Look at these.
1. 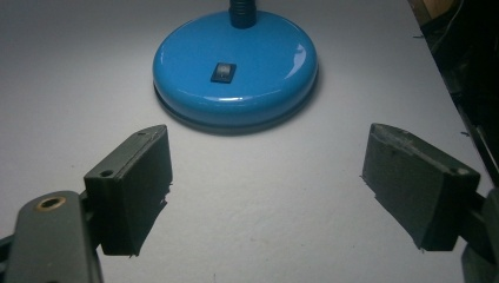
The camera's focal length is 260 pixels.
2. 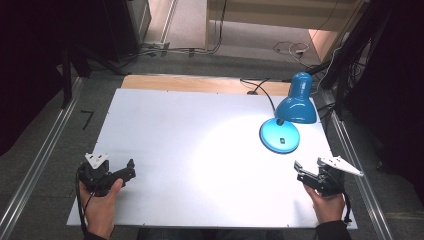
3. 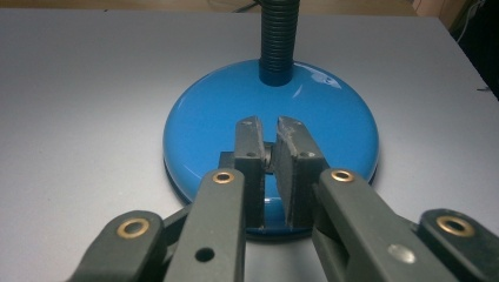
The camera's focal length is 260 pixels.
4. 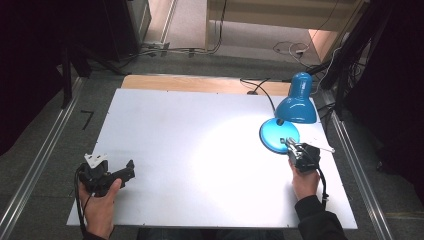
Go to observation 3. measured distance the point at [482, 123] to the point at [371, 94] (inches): 3.2
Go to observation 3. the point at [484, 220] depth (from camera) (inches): 5.6
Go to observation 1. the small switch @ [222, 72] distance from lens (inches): 7.6
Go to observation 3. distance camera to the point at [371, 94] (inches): 8.4
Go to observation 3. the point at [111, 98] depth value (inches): 8.7
